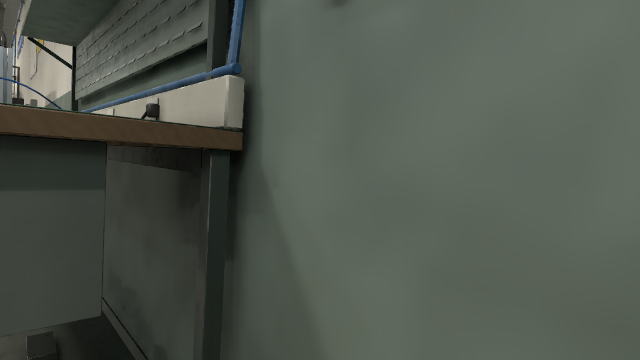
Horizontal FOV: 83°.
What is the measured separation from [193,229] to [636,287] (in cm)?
84.3

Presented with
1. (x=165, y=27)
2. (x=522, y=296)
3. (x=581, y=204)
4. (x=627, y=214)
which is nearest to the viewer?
(x=627, y=214)

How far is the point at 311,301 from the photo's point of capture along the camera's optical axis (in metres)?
0.58

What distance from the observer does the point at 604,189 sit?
0.30 metres

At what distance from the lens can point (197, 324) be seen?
70.7 centimetres

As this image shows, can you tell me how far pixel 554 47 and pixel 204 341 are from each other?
712mm

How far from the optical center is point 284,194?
63.2 cm

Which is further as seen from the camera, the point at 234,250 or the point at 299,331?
the point at 234,250

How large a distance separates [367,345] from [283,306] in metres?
0.19

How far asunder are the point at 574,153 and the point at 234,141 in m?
0.54

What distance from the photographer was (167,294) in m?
1.03

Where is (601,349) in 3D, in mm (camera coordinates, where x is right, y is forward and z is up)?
(237, 305, -143)

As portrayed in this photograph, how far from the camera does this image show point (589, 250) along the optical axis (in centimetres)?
31.1

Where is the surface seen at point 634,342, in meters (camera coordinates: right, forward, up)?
(0.251, 0.289, -0.130)

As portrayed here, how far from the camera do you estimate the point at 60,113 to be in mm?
506

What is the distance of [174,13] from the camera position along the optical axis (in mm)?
926

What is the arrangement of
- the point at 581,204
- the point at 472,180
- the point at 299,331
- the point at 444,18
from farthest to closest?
the point at 299,331 → the point at 444,18 → the point at 472,180 → the point at 581,204

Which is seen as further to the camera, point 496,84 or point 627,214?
point 496,84

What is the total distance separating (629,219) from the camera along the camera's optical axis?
292mm

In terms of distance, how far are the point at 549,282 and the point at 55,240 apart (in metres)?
0.66

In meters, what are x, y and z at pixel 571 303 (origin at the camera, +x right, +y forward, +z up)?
(0.223, 0.320, -0.109)

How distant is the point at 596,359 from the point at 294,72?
0.53m

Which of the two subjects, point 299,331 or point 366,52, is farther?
point 299,331
